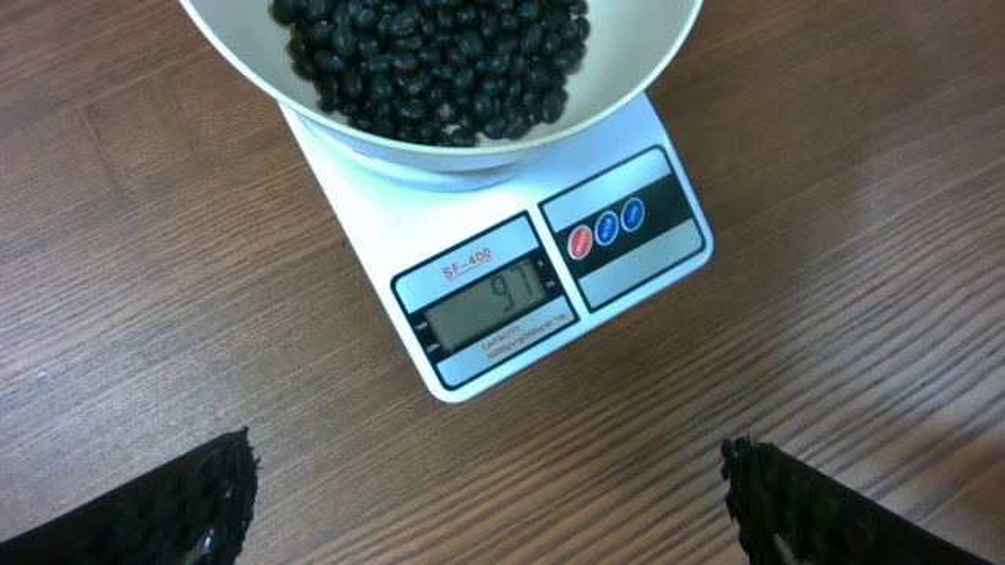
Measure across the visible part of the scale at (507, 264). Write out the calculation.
Physical size ≈ 15.0 cm
Edge pixels: (361, 260), (652, 108)
Apparent size = √((652 - 361)² + (260 - 108)²) = 328 px
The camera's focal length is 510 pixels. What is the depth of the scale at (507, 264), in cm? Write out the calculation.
Depth = focal length · physical size / apparent size = 510 · 15.0 / 328 = 23.3 cm
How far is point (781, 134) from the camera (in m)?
0.275
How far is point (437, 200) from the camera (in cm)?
21.9
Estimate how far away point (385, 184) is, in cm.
21.6
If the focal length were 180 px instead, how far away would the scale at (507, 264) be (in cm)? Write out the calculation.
Depth = focal length · physical size / apparent size = 180 · 15.0 / 328 = 8.2 cm
